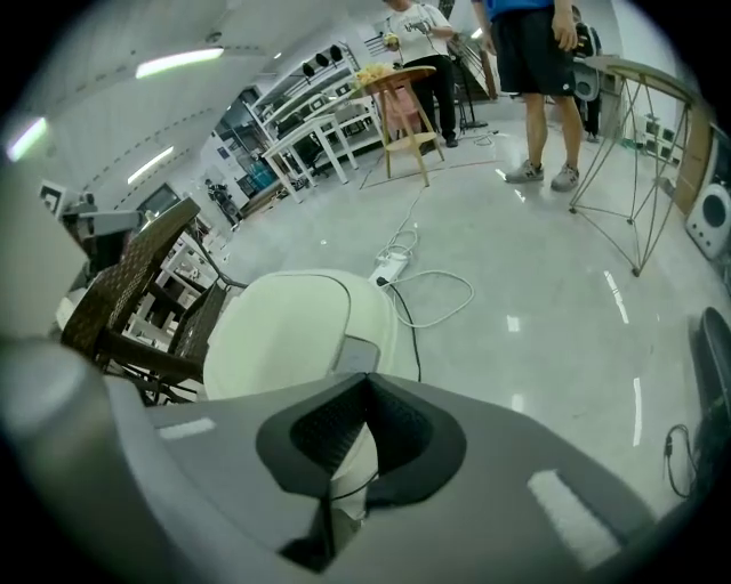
The camera sees the spot at pixel (415, 146) at a depth of eighty-six centimetres.
From where the picture was taken, the spot at pixel (307, 196) is about two hundred twelve centimetres away.
The spot at pixel (263, 272) has a depth from the camera of one hundred twenty-seven centimetres.
The spot at pixel (316, 221) and the spot at pixel (403, 212) differ in depth, and the closer of them is the spot at pixel (403, 212).
In terms of distance to the camera, between the spot at pixel (355, 146) and the spot at pixel (327, 201) the larger belongs to the spot at pixel (355, 146).
The straight-line distance between the spot at pixel (263, 272) and the spot at pixel (403, 212) is one hundred fifteen centimetres.
